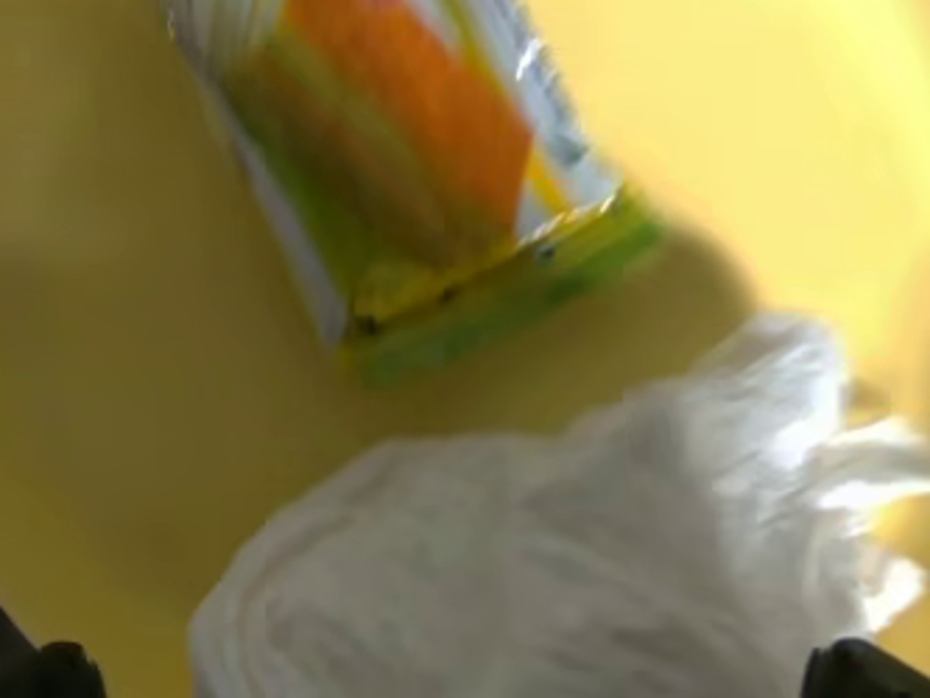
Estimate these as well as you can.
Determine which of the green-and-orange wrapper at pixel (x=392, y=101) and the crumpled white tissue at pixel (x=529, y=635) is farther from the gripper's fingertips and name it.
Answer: green-and-orange wrapper
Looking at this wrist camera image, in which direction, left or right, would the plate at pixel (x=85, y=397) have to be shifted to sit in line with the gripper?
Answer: right
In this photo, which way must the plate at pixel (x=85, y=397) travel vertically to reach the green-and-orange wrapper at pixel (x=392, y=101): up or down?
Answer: up
